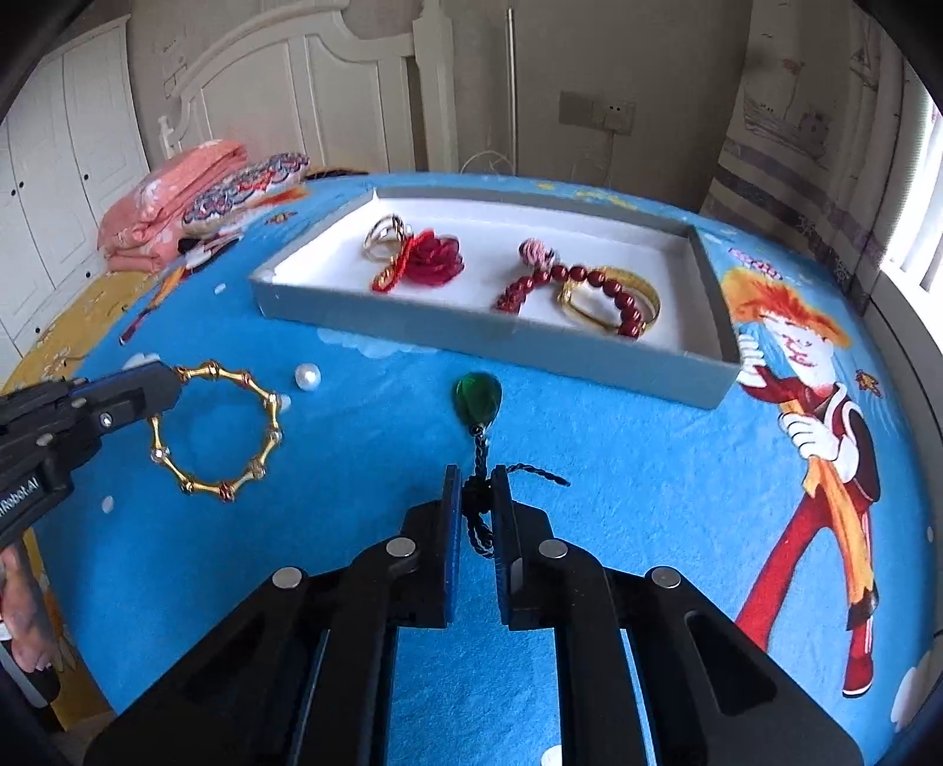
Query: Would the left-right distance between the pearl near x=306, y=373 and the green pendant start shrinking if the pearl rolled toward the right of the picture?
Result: Yes
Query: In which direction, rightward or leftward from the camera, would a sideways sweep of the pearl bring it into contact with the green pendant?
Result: Rightward
